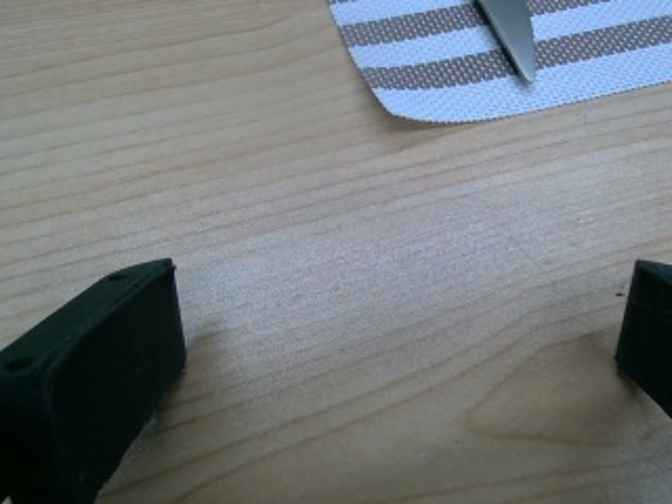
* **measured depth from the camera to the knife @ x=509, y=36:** 133 mm
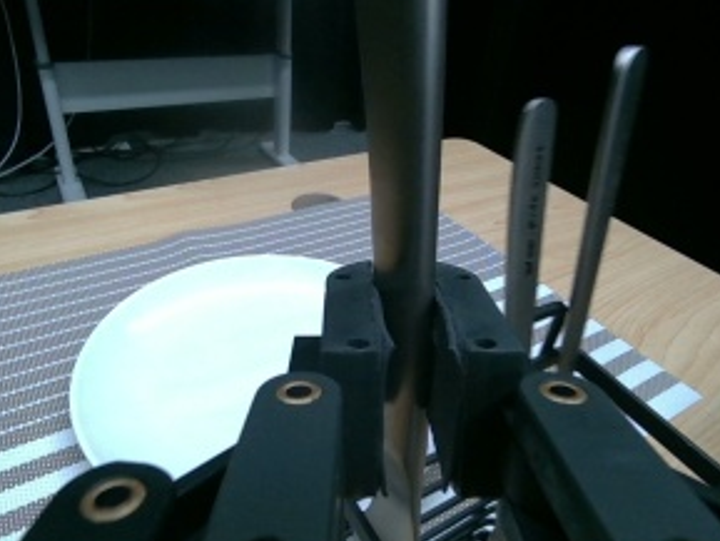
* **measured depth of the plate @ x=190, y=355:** 307 mm
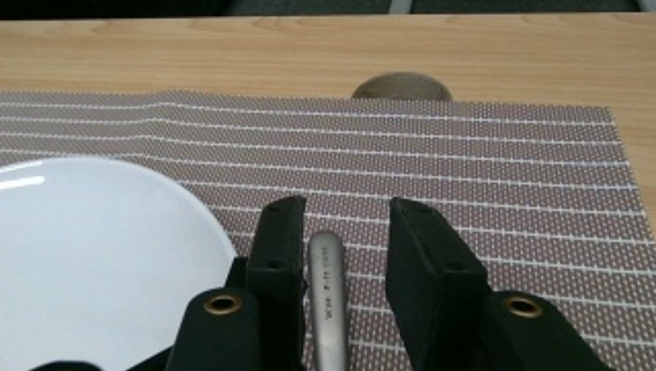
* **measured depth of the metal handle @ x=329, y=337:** 135 mm
